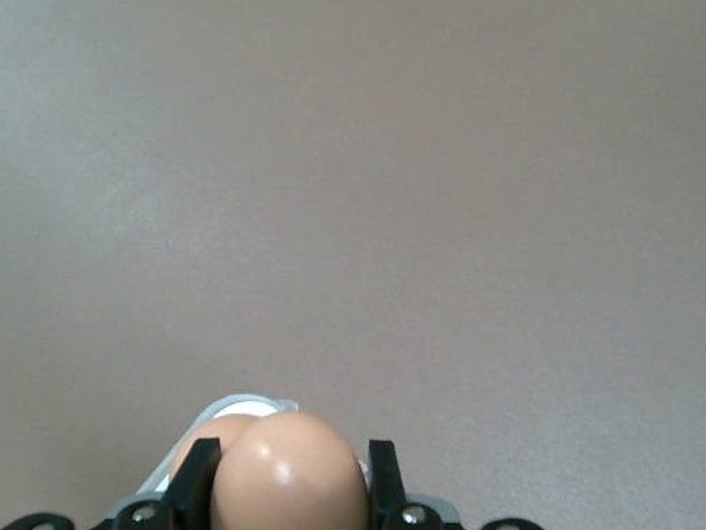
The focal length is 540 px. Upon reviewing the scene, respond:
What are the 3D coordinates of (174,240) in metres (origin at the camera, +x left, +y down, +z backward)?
(0.097, -0.013, -0.287)

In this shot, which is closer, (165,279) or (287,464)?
(287,464)

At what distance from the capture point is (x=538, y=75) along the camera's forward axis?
0.291 m

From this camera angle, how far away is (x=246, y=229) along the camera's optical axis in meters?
0.281

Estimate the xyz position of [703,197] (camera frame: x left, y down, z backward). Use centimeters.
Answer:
(-15.5, -3.0, -24.2)

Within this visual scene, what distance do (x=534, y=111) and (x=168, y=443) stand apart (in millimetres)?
242

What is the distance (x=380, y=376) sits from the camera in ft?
0.759

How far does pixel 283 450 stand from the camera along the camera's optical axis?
0.133m

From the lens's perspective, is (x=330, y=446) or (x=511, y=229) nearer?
(x=330, y=446)

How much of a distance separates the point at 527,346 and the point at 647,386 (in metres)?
0.046

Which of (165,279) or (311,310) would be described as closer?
(311,310)

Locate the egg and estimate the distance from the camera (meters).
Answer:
(290, 509), 0.123 meters

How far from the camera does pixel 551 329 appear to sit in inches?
8.96

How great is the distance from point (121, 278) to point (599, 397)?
0.774 ft

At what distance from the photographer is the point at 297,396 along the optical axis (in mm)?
234

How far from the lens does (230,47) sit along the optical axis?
1.154ft

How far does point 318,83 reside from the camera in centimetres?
32.1

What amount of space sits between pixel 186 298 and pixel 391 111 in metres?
0.150
